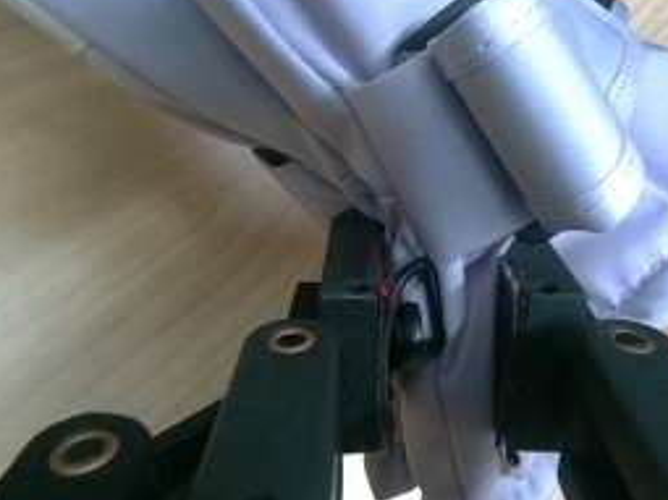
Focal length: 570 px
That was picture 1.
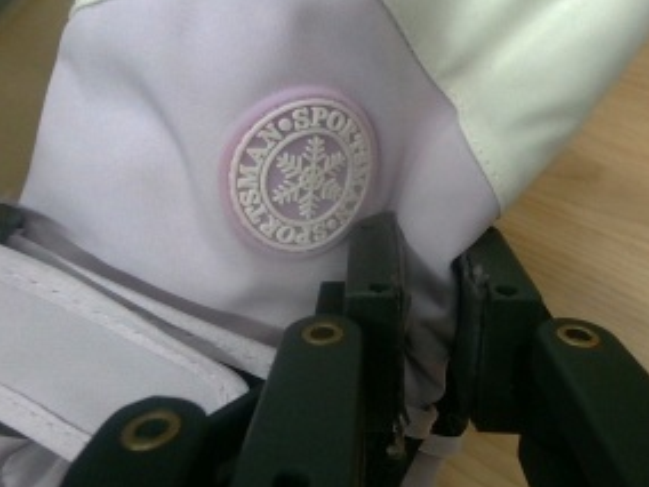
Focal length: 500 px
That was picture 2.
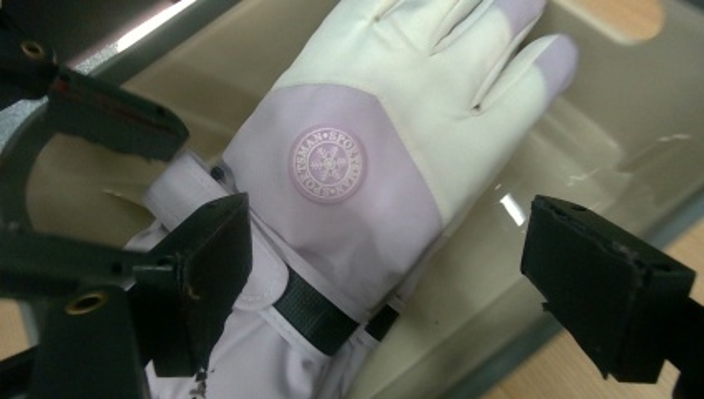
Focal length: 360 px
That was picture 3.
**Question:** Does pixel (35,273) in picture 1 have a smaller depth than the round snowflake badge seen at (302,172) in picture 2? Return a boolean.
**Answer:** False

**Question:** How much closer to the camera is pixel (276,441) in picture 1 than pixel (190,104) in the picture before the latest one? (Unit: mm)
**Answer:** 24

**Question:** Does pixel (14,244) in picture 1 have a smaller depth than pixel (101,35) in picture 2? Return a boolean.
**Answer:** False

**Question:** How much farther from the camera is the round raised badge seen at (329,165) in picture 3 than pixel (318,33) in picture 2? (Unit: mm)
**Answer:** 62

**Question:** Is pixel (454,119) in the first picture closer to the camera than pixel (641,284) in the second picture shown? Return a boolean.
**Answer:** True

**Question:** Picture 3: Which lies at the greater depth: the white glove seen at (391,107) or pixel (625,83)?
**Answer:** pixel (625,83)

